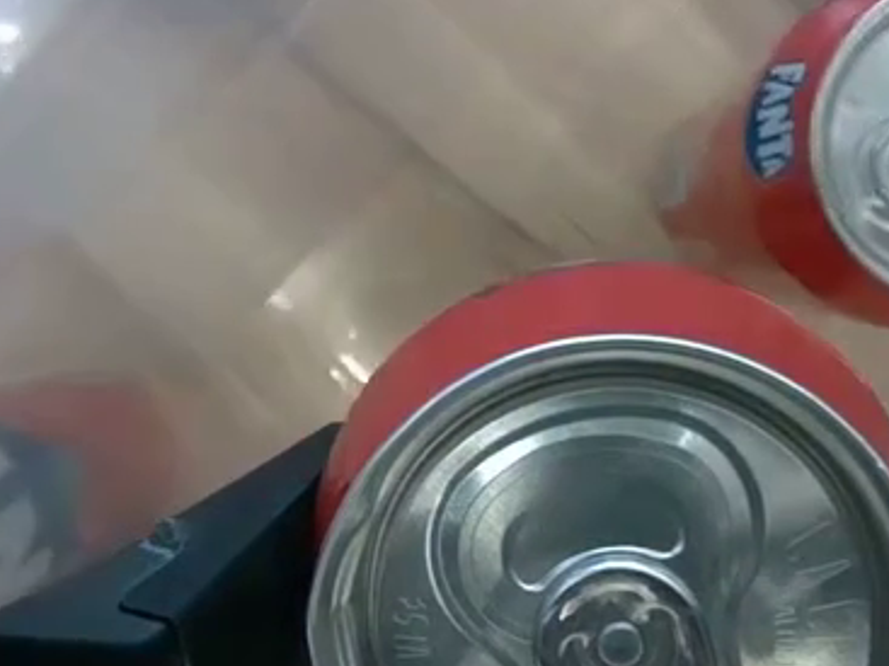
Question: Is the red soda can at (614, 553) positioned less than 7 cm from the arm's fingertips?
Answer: yes

